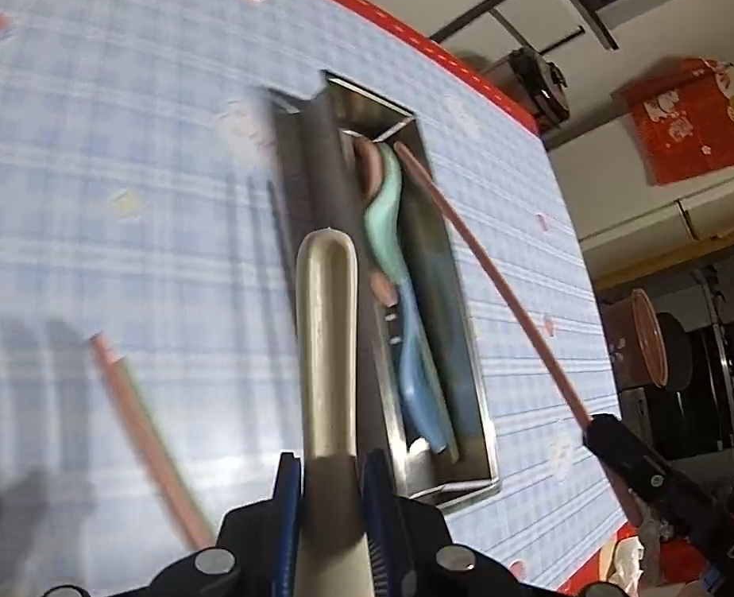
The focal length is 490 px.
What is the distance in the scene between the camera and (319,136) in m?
0.309

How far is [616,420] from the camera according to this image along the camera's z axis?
189mm

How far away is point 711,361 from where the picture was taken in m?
2.889

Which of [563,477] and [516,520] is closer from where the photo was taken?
[516,520]

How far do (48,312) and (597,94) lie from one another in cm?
218.3

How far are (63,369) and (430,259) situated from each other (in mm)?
246

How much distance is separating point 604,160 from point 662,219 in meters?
0.351

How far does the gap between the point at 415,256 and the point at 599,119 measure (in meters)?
2.043

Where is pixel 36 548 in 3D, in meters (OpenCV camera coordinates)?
(-0.126, 0.094, 0.138)

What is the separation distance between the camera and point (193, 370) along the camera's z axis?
0.710ft

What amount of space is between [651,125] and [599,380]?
5.074ft

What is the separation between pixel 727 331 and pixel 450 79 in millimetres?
3633

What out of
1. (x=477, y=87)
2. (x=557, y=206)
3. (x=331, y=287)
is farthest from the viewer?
(x=557, y=206)

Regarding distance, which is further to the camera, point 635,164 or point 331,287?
point 635,164

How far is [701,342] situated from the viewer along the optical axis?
2957 mm

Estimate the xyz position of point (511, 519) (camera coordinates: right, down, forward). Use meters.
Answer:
(0.121, 0.177, 0.359)

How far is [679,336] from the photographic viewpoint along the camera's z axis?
1.259 metres

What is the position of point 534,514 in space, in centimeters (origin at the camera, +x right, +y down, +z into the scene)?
(15.2, 18.7, 38.7)

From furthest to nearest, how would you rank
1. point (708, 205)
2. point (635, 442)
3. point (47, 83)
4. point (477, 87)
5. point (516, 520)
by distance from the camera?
point (708, 205), point (477, 87), point (516, 520), point (47, 83), point (635, 442)

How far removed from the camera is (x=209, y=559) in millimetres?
70

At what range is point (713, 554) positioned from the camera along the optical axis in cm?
13.3

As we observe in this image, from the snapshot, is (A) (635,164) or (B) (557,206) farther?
(A) (635,164)

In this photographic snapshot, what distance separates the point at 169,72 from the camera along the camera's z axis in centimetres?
26.3
